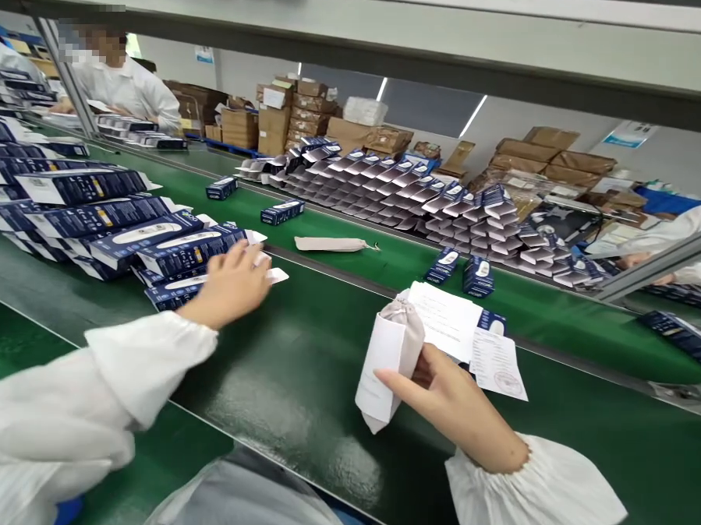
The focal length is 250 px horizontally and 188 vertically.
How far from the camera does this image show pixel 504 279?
0.75 metres

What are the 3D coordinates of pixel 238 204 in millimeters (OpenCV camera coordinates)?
(-363, -248, 767)

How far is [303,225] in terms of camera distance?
29.14 inches

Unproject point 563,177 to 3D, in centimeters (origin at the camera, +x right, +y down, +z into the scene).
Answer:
(248.9, -133.2, 315.3)

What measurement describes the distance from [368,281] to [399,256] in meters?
0.20

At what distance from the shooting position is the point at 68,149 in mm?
781

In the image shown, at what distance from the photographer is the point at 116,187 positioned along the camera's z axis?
0.39 metres

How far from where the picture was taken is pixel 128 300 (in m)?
0.35

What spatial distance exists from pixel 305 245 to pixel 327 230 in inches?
6.25

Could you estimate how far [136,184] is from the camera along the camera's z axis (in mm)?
431

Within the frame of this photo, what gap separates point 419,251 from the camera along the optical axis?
72.8cm

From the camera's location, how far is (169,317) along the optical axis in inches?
9.10

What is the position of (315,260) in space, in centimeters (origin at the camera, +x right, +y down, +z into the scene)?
(-8.5, -0.6, 56.8)

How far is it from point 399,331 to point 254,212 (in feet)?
2.21

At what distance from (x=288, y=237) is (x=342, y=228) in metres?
0.20

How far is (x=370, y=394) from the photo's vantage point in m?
0.26
